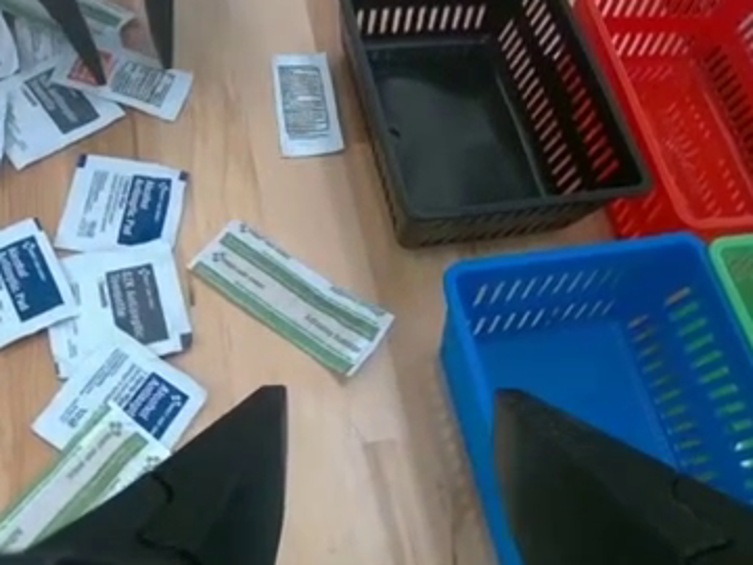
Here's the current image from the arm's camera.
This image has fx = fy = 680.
1. How far is the blue bin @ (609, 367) in front of your fingers, counting only the direction they point?
About 17.9 centimeters
2. Which is closer, the strips or the packets, to the gripper fingertips?
The strips
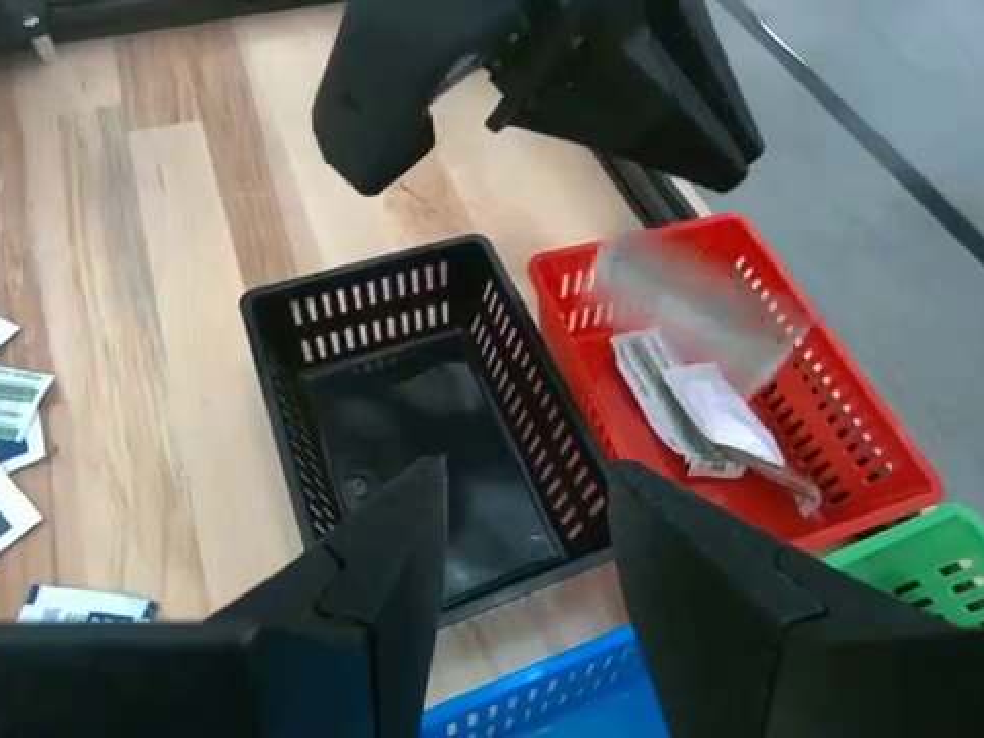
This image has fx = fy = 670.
3. How far is the black bin @ (404, 411) in front of your fingers, counting only the direction they point?
About 19.1 centimeters
